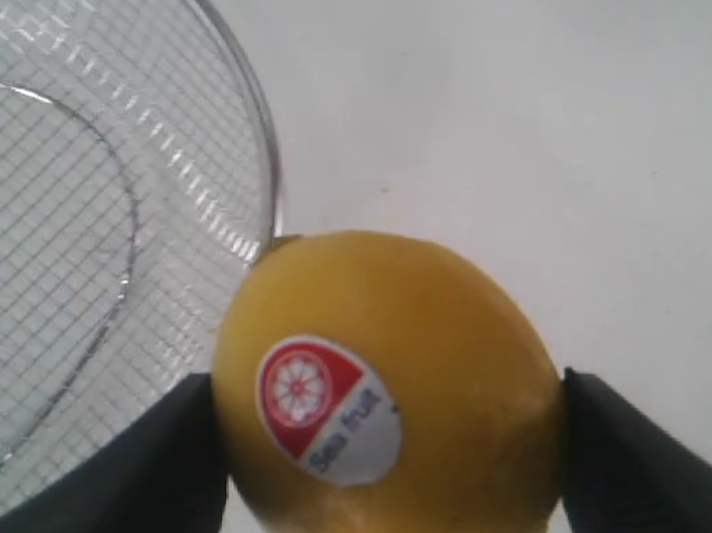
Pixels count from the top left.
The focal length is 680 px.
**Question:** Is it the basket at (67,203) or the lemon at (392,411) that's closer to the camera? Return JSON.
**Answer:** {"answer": "lemon"}

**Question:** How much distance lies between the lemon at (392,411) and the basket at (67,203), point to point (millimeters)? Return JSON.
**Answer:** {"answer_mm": 204}

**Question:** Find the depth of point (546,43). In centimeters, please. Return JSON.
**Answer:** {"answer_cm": 32.5}

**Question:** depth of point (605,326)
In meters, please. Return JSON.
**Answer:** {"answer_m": 0.307}

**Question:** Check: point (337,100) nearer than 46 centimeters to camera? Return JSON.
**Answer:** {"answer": true}

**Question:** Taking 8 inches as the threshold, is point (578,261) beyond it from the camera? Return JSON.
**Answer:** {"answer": true}

